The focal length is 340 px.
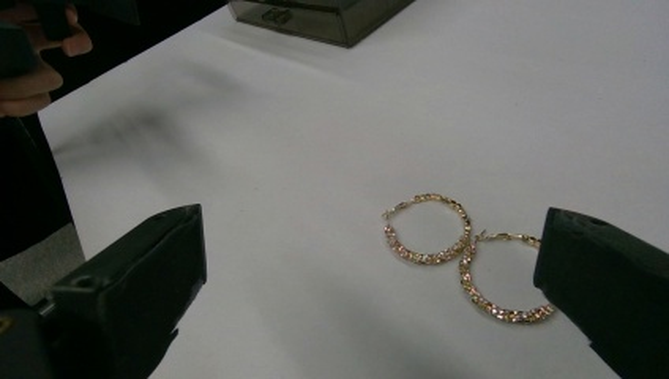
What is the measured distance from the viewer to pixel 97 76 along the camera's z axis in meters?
0.530

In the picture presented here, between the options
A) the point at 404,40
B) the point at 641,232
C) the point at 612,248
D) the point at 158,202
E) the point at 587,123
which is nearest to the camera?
the point at 612,248

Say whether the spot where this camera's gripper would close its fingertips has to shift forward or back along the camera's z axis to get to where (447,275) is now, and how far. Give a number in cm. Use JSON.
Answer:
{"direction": "forward", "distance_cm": 4.6}

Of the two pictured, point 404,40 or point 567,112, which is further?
point 404,40

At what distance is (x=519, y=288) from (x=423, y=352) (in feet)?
0.162

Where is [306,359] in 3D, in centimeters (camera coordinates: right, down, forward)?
(-1.2, 7.6, 15.4)

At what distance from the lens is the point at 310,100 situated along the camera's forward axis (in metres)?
0.291

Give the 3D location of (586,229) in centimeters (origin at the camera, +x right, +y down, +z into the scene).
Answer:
(5.1, 0.8, 6.9)

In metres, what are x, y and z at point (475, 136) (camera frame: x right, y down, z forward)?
(0.086, -0.032, 0.208)

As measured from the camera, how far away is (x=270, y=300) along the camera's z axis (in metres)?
0.179

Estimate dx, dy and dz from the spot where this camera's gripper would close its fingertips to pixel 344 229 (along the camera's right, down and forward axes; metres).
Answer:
(-0.003, 0.016, 0.081)

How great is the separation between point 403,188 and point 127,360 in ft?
0.528

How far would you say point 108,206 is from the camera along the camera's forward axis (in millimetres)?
280

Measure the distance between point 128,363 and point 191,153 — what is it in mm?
253

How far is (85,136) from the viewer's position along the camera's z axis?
382mm

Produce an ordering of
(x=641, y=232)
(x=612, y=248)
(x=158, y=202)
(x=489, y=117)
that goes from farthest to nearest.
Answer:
(x=158, y=202), (x=489, y=117), (x=641, y=232), (x=612, y=248)

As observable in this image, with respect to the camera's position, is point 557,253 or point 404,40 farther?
point 404,40

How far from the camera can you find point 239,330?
173 mm

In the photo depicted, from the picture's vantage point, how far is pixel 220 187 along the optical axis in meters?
0.252

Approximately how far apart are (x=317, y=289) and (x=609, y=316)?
128 mm

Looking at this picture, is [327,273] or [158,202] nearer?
[327,273]

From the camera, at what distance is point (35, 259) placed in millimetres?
1406

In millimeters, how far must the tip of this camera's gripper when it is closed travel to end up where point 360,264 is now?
71

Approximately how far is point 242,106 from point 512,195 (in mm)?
241

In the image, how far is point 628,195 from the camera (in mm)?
156

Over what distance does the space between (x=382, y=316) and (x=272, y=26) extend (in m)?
0.372

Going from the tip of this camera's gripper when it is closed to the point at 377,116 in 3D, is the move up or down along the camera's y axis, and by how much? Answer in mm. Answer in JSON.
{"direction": "up", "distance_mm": 60}
